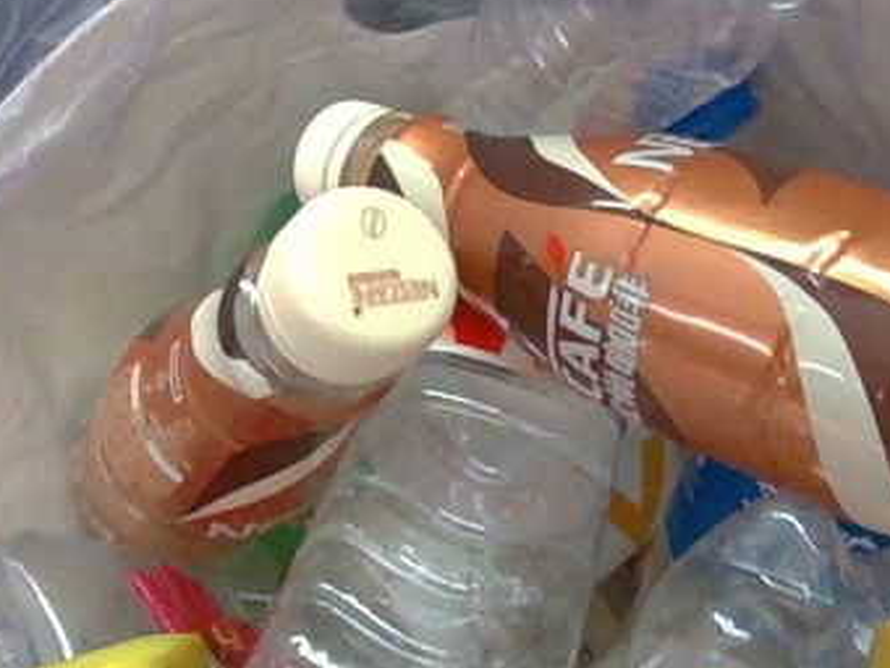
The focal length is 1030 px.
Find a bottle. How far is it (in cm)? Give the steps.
Position in the image: (221, 425)
Opposite edges: (176, 310), (348, 439)
Size in pixels = √((348 − 176)² + (439 − 310)²) = 215 px
True size ≈ 4.6 cm
Distance = focal length × true size / size in pixels = 1030 × 4.6 / 215 = 22.0 cm
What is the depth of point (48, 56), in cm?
25.2
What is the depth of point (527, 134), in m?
0.223
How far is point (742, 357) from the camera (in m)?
0.173
